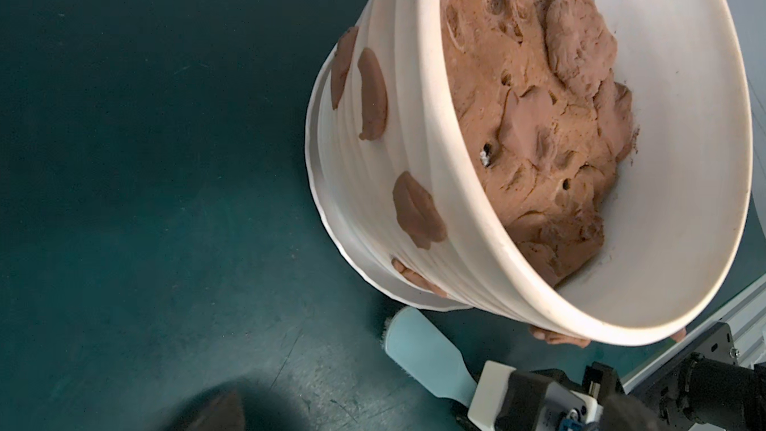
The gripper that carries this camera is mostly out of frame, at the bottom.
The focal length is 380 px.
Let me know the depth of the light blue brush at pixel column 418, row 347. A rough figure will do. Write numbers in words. two hundred seventy-five millimetres
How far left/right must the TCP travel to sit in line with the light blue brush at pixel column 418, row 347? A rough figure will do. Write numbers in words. left three millimetres
